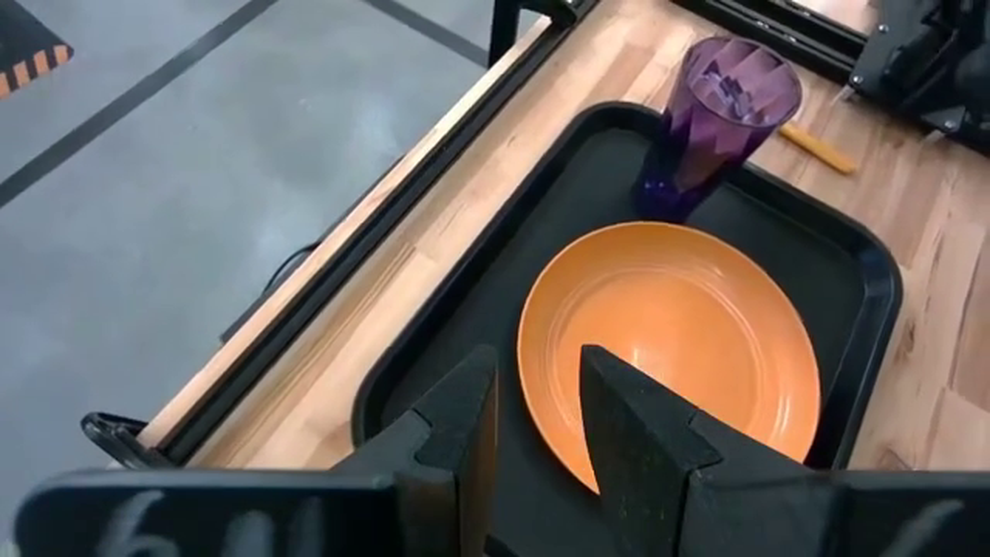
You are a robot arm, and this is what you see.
Q: How wide is the purple translucent cup where the fingers would close on it?
A. 117 mm B. 80 mm
A: B
Q: Pick the farther one: the plate or the purple translucent cup.
A. the plate B. the purple translucent cup
A: A
Q: What depth would a depth sensor at the camera report for the yellow-orange handle?
A. 552 mm B. 819 mm
A: A
